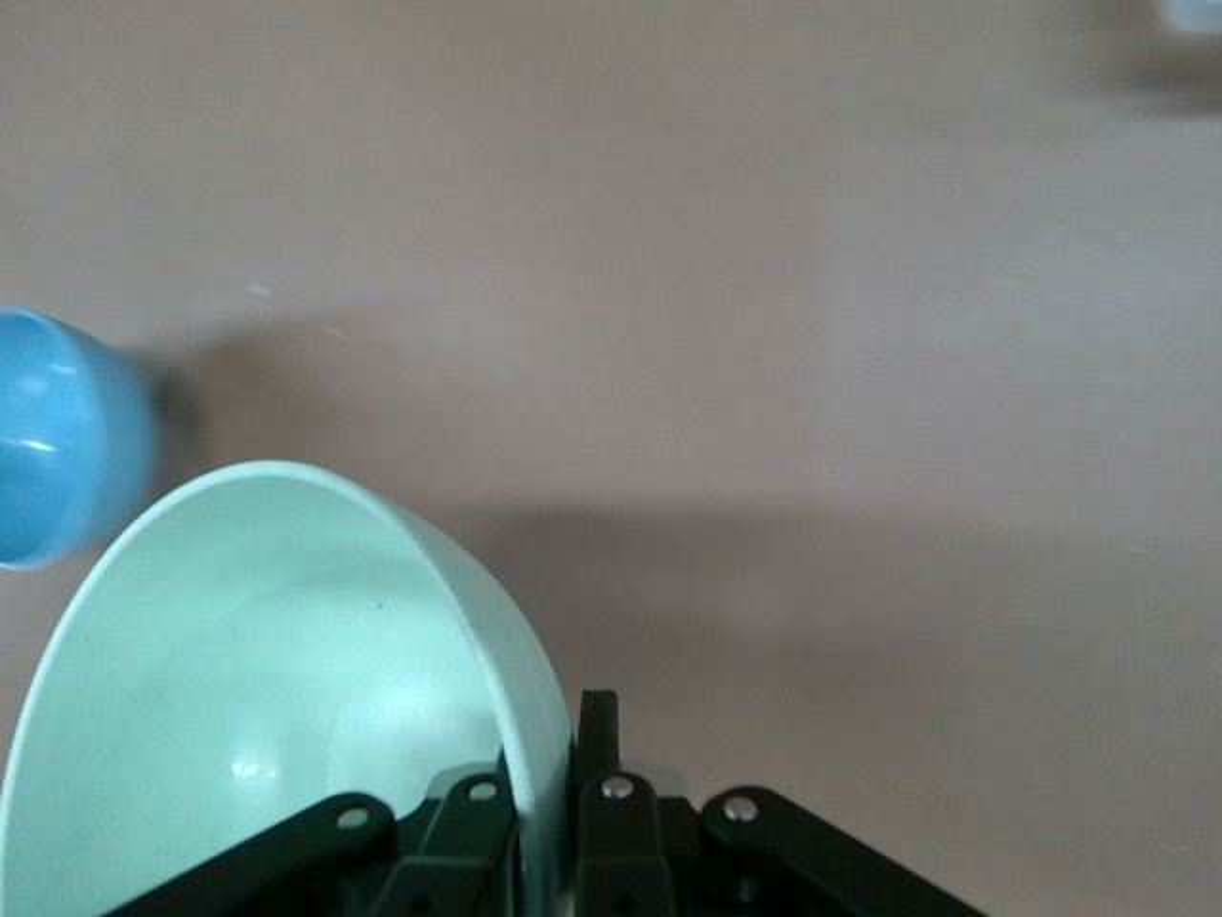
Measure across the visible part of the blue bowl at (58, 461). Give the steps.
Physical span ≈ 10.5 cm
Opposite edges: (79, 331), (79, 547)
Span in pixels = 547 - 331 = 216 px
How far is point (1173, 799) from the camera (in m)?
0.270
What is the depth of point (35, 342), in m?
0.372
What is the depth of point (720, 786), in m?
0.330
